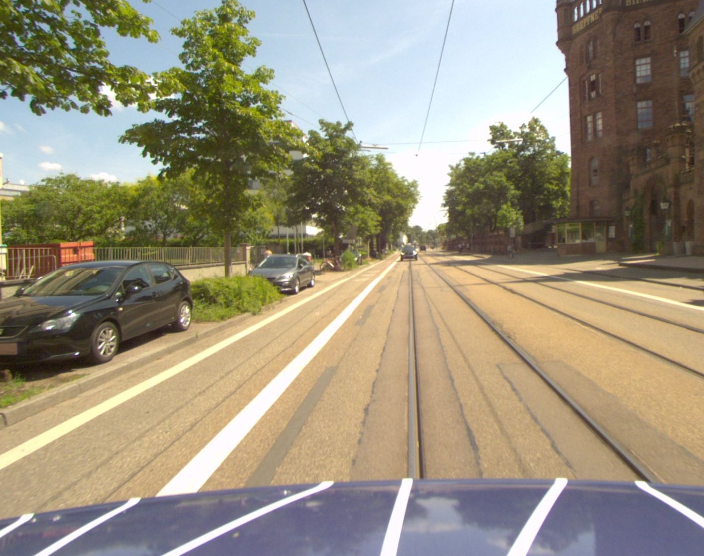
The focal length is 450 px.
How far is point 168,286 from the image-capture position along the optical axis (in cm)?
910

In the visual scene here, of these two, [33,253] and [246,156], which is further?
[33,253]

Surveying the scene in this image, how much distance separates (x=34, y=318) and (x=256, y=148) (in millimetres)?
7237

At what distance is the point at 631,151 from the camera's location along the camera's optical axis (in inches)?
1183

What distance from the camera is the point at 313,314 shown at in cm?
1190

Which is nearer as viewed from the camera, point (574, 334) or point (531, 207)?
point (574, 334)

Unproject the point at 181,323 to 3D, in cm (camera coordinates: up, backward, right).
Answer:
(-86, -946, -323)

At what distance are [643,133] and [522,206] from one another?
1325 inches

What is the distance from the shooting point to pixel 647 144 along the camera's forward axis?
32.4m

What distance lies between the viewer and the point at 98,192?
38.1 m

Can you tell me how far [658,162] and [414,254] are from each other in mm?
26228

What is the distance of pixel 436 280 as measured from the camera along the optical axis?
19626 mm

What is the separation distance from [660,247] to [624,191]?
973 centimetres

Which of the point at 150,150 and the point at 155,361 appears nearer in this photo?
the point at 155,361

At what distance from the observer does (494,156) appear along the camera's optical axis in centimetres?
6586

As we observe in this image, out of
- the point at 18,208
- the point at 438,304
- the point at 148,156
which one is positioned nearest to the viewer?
the point at 438,304

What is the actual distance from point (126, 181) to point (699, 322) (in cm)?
4035

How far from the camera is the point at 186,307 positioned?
9.63 meters

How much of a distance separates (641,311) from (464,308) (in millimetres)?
3948

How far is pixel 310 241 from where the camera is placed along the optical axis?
70516 mm

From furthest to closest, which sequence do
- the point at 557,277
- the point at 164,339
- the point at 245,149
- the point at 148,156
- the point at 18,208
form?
1. the point at 18,208
2. the point at 557,277
3. the point at 245,149
4. the point at 148,156
5. the point at 164,339

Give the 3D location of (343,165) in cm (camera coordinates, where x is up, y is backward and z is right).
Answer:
(712, -2856, -33)

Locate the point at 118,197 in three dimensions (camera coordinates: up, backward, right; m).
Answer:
(6.45, -38.43, -18.14)
